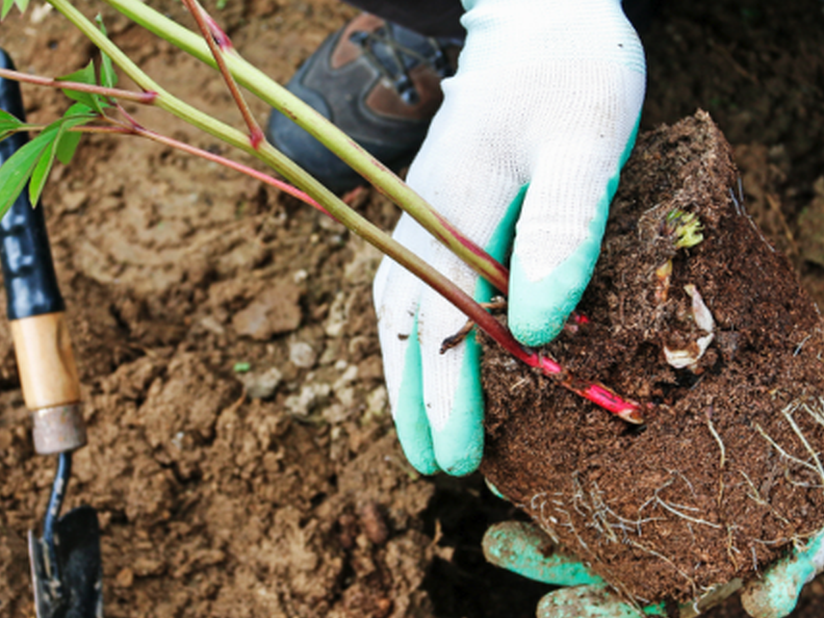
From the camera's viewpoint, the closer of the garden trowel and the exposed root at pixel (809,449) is the exposed root.
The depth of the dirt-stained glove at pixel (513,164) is 17.2 inches.
